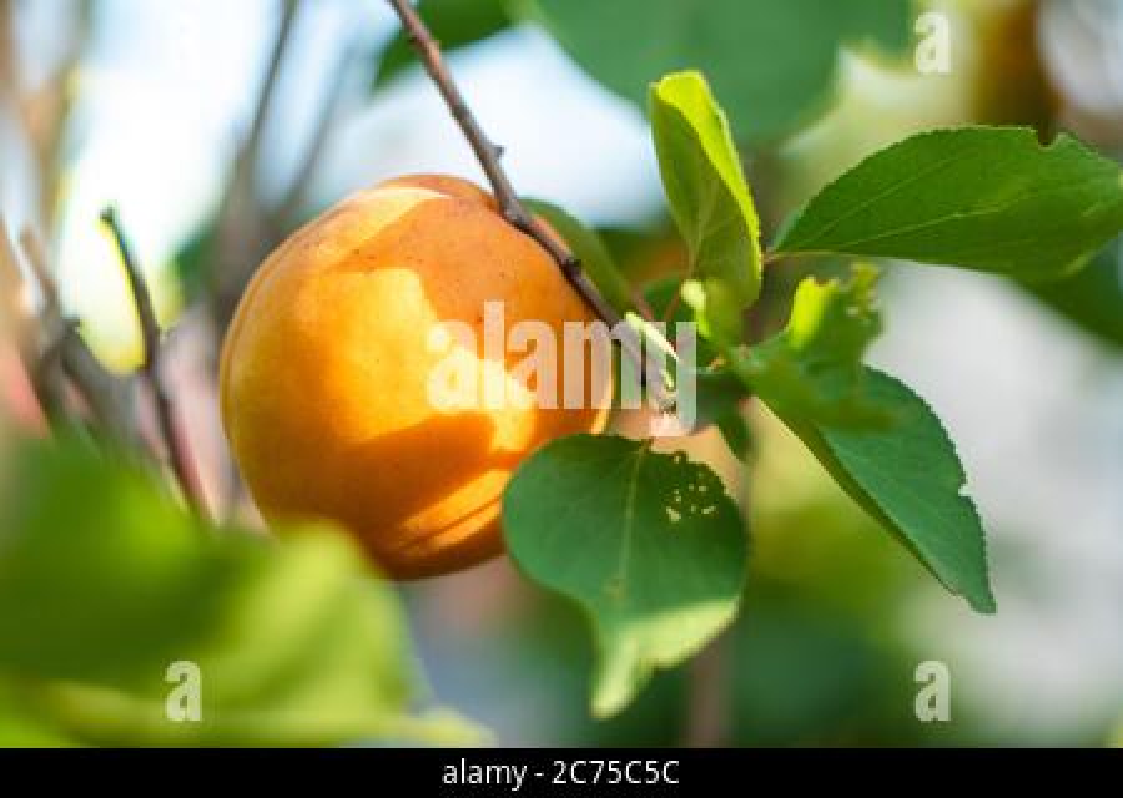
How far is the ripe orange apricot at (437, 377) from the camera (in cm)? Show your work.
Edges: (409, 174), (407, 580)
Real size ≈ 4.4 cm
Apparent size = √((409 - 407)² + (580 - 174)²) = 406 px
Focal length ≈ 3100 px
Depth = focal length · real size / apparent size = 3100 · 4.4 / 406 = 33.6 cm
